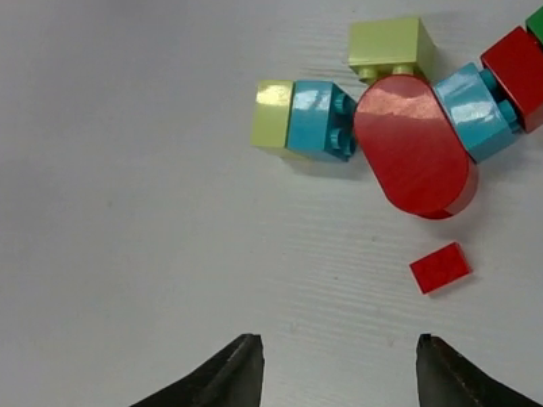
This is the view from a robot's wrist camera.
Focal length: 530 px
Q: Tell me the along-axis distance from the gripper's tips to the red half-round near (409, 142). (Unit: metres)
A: 0.108 m along the approach axis.
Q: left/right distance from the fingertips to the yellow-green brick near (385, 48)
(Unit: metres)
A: About 0.020 m to the right, I think.
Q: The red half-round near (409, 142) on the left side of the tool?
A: no
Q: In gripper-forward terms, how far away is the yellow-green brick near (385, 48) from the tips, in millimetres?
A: 142 mm or so.
